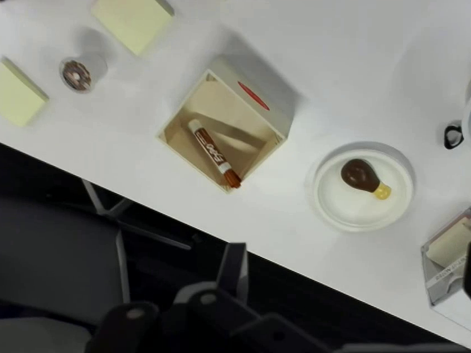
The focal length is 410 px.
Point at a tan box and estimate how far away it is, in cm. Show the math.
Pixel: (247, 124)
Edge pixels: (195, 167), (258, 88)
Span in the image = sqrt((258 - 195)^2 + (167 - 88)^2) = 101 px
Actual span ≈ 14.2 cm
Distance = focal length * actual span / span in the image = 410 * 14.2 / 101 = 57.6 cm
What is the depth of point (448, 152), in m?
0.582
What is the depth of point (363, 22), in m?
0.500
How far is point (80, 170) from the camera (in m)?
0.709
